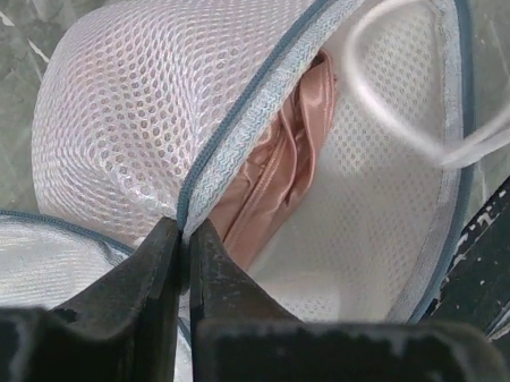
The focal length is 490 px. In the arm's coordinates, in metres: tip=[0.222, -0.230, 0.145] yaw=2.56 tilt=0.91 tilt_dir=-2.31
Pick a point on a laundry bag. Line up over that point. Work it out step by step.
Laundry bag: at (201, 125)
Going straight down, the gripper lands at: (150, 200)
Offset right in the picture ≈ 0.006 m
Offset up in the picture ≈ 0.031 m
Picture right, in the arm's axes = (cos(yaw), sin(yaw)) = (cos(2.56), sin(2.56)) = (-0.836, 0.549)
Picture up, in the arm's axes = (-sin(yaw), cos(yaw)) = (-0.549, -0.836)
Move = offset right * picture right + offset up * picture up = 0.006 * (-0.836, 0.549) + 0.031 * (-0.549, -0.836) = (-0.022, -0.023) m
Target = tip + move = (0.222, -0.230) + (-0.022, -0.023) = (0.200, -0.253) m
Length of the move = sqrt((-0.022)^2 + (-0.023)^2) = 0.032 m
Already lined up (within 0.02 m)? 0.032 >= 0.02, so no
